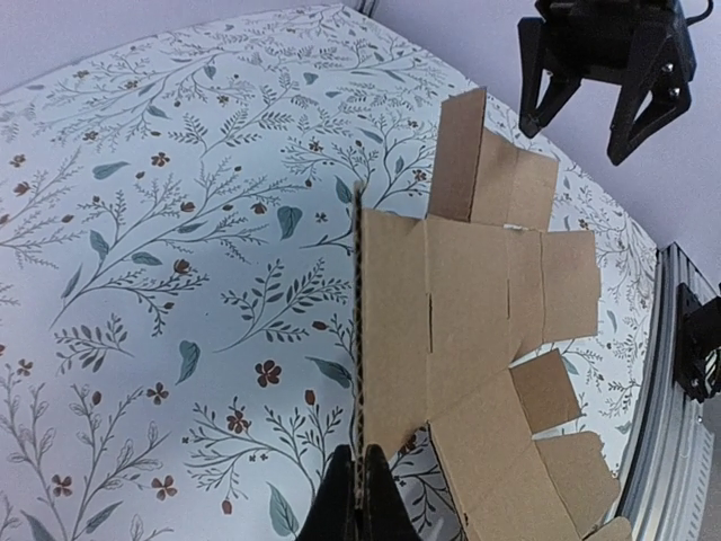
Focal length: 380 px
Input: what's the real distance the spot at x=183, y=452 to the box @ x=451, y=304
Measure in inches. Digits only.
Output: 6.6
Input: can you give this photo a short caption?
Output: gripper with unfolded cardboard on a floral surface
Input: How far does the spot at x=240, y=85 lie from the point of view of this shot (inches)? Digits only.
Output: 14.8
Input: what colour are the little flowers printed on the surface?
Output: the little flowers are a reddish brown.
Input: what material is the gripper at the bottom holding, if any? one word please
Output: cardboard
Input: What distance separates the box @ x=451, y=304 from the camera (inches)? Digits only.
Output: 7.5
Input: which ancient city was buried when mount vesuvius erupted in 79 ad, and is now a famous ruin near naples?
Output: pompeii
